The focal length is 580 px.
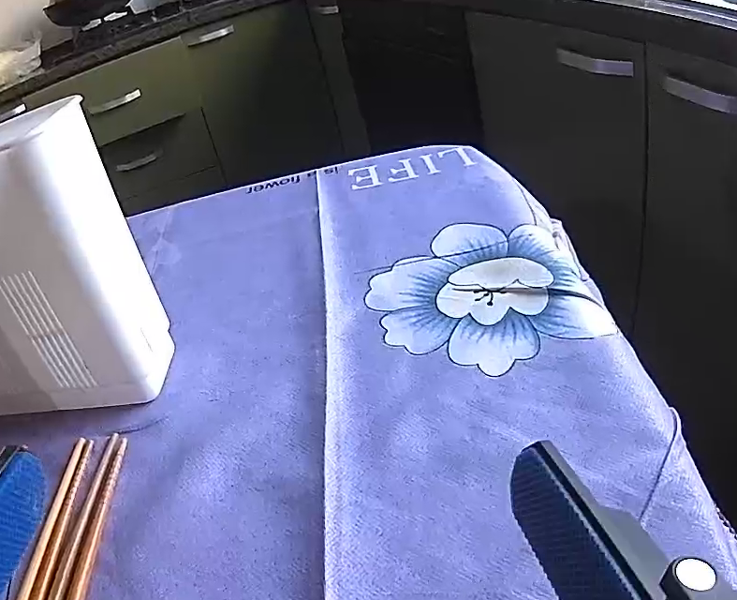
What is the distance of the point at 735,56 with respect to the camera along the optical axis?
1.446 ft

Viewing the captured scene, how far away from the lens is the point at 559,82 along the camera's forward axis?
0.734 metres

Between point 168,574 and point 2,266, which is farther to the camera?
point 2,266

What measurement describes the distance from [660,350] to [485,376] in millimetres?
595

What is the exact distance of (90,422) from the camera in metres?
0.286

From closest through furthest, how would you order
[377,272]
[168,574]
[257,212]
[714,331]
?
[168,574]
[377,272]
[257,212]
[714,331]

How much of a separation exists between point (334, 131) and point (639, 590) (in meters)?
1.874

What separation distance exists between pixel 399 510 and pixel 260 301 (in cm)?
17.7

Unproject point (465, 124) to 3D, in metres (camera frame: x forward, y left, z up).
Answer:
(1.049, -0.191, 0.328)

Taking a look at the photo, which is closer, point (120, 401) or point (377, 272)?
point (120, 401)

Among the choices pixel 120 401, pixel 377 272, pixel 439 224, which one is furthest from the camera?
pixel 439 224

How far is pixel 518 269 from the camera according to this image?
12.99 inches

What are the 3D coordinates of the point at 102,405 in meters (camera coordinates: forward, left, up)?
(0.292, 0.146, -0.060)

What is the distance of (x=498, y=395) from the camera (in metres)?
0.259

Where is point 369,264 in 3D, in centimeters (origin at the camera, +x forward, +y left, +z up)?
(36.5, -0.1, 2.2)

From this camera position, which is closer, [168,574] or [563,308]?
[168,574]

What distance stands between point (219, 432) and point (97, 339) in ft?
0.250

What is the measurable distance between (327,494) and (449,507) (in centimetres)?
5.1

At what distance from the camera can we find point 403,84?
4.015 feet

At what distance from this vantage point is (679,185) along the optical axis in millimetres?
599

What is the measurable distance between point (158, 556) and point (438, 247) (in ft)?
0.812

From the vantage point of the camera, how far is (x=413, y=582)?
0.191 meters

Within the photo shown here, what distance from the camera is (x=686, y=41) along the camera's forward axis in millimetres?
492
